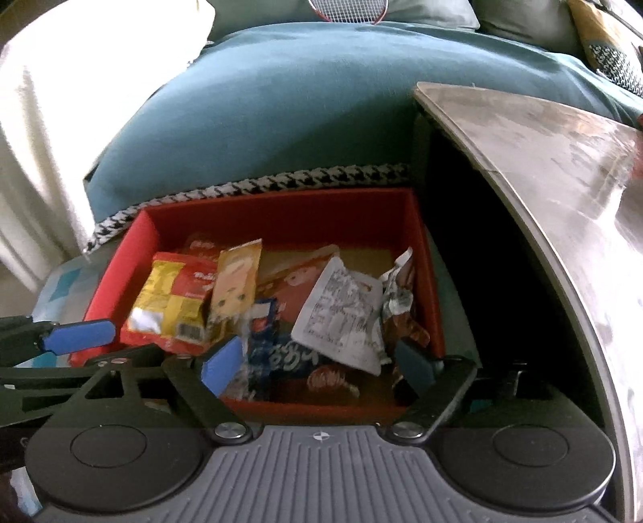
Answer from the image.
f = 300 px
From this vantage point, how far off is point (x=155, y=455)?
It's 4.3 cm away.
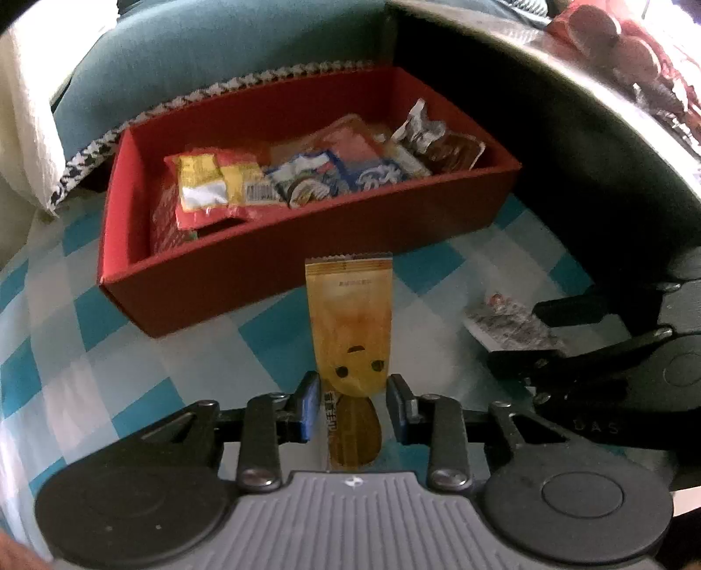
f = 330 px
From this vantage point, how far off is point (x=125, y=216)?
It's 17.8 cm away.
